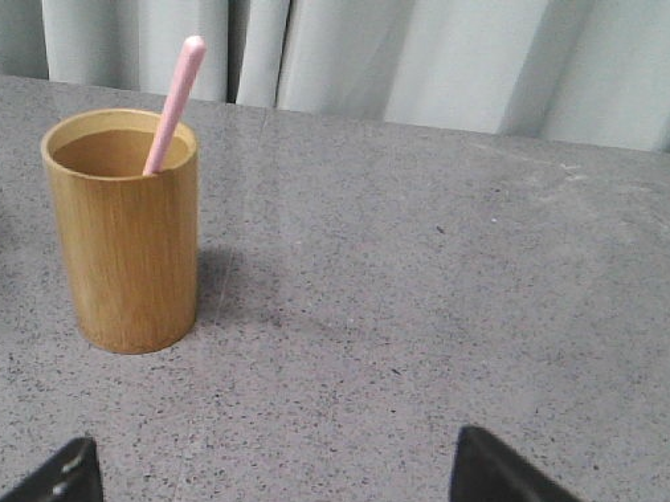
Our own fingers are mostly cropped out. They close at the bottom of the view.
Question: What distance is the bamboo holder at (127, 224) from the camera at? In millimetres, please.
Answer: 342 mm

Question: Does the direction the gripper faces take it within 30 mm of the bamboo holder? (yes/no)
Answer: no

